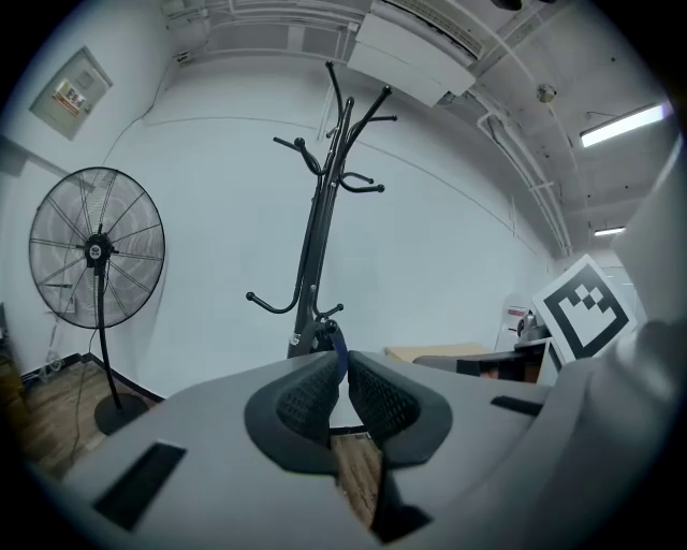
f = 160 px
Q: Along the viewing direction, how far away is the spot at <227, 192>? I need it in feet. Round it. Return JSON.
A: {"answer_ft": 3}
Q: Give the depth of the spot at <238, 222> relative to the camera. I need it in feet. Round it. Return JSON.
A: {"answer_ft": 3}
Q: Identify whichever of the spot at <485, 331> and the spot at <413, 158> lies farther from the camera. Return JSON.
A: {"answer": "spot at <485, 331>"}
